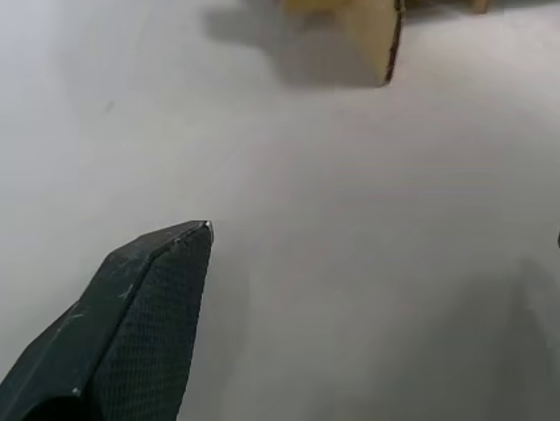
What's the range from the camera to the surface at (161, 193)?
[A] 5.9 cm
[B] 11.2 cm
B
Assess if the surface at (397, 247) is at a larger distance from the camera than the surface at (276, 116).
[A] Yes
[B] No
B
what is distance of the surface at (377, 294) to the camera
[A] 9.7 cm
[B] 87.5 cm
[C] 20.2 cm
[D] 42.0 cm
A
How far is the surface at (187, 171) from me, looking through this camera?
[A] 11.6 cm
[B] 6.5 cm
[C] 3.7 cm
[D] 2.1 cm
A
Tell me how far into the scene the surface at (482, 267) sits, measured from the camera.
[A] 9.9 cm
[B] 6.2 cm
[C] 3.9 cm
A
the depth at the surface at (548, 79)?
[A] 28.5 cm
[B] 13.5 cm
B
